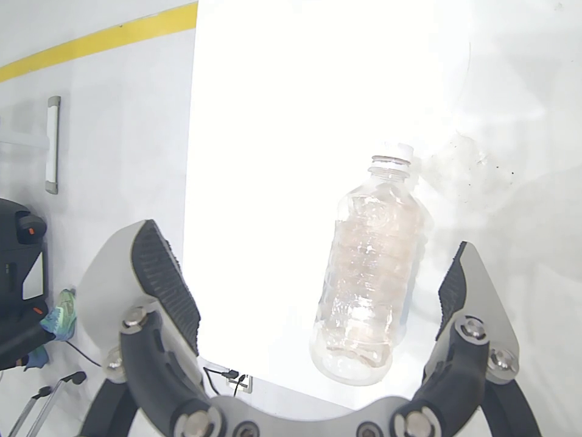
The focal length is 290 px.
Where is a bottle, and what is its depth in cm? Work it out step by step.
Pixel: (358, 327)
Opposite edges: (347, 383), (396, 145)
Size in pixels = √((396 − 347)² + (383 − 145)²) = 243 px
Real size ≈ 18.0 cm
Depth = focal length × real size ÷ size in pixels = 290 × 18.0 ÷ 243 = 21.5 cm
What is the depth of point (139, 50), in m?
1.169
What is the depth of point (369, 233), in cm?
21.1
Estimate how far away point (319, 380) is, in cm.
28.8
